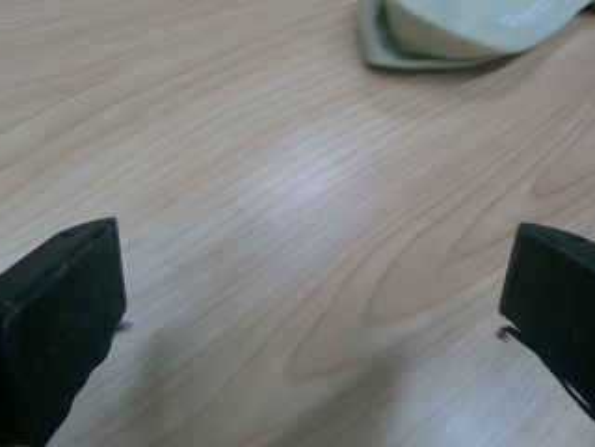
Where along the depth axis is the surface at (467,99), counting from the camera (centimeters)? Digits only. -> 18.2
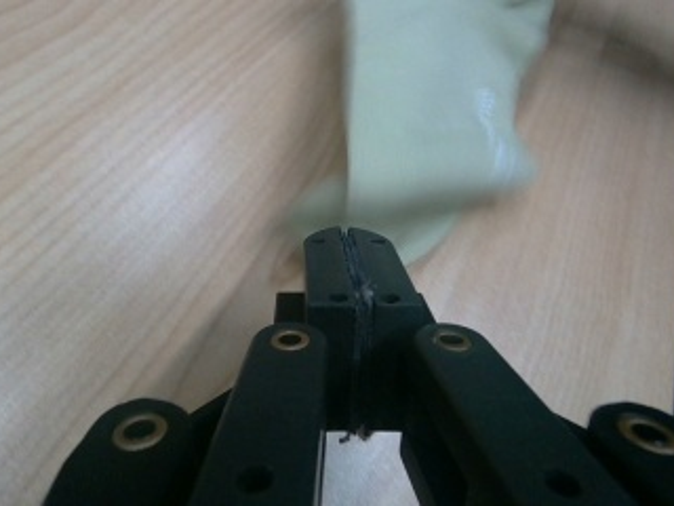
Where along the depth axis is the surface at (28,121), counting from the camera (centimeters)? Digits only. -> 12.7
